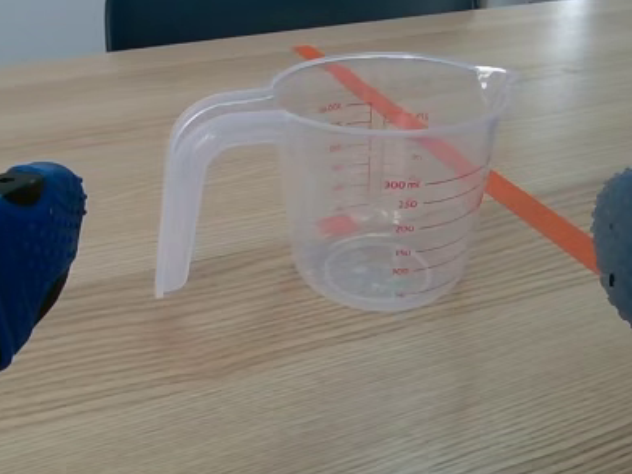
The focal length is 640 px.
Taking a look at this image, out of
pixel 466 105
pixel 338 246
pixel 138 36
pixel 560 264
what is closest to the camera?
pixel 338 246

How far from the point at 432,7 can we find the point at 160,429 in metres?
0.67

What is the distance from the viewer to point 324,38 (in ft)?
2.14

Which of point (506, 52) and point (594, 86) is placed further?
point (506, 52)

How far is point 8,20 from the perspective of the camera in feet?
4.94

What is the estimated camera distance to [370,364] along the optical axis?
0.808 feet

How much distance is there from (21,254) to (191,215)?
0.16 meters

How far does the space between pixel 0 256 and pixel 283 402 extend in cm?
15.6

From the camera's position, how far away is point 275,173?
1.253 feet

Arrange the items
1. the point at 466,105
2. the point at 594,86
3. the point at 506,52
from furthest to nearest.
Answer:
the point at 506,52, the point at 594,86, the point at 466,105

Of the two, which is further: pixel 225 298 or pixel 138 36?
pixel 138 36

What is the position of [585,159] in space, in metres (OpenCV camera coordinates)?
(0.165, -0.048, 0.397)

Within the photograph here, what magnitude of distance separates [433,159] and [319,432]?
0.10 metres

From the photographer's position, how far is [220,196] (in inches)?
14.18

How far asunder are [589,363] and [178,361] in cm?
15.6

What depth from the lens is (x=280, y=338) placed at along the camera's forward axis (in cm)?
25.8

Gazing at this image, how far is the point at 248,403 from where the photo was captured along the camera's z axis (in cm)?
23.0

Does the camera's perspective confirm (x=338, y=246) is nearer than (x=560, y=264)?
Yes

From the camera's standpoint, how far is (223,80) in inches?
21.18

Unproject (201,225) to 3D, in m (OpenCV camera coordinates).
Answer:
(-0.061, -0.006, 0.332)

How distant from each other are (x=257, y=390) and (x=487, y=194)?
7.29 inches

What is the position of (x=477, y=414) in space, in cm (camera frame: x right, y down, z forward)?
(5.5, 6.1, 22.6)

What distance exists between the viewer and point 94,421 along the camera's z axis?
0.728 ft
